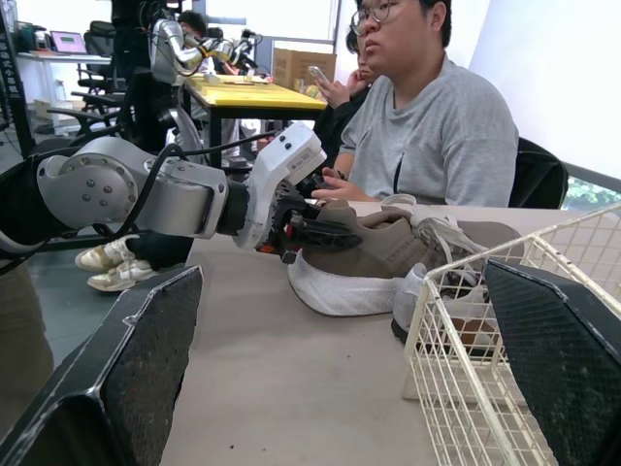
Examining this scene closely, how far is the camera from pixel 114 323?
0.222 feet

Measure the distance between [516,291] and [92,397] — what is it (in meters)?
0.086

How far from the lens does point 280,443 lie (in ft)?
0.794

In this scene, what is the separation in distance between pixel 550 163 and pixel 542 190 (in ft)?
0.196

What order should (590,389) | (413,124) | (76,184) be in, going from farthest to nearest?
(413,124), (76,184), (590,389)

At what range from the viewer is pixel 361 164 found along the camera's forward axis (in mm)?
965

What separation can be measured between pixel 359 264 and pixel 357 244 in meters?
0.020

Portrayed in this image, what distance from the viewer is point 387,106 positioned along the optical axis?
0.912m

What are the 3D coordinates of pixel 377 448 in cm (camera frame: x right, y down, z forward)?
(4.5, 13.8, 24.3)

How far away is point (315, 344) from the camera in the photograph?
0.326 metres

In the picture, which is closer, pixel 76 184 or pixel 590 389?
pixel 590 389

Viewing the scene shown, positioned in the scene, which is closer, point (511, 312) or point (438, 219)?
point (511, 312)

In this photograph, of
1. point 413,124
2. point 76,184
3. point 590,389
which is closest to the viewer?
point 590,389

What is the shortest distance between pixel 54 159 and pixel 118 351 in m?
0.287

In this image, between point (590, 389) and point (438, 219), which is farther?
point (438, 219)

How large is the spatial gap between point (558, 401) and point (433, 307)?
183 mm

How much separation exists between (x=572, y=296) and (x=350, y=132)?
1007 mm

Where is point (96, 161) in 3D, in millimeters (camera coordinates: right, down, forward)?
(-158, -55, 284)

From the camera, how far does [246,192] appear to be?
34.1cm

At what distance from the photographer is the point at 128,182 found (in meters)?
0.293

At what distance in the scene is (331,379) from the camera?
29.3 centimetres

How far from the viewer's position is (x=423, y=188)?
0.850m

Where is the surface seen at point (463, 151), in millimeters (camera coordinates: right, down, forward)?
(323, -171, 785)
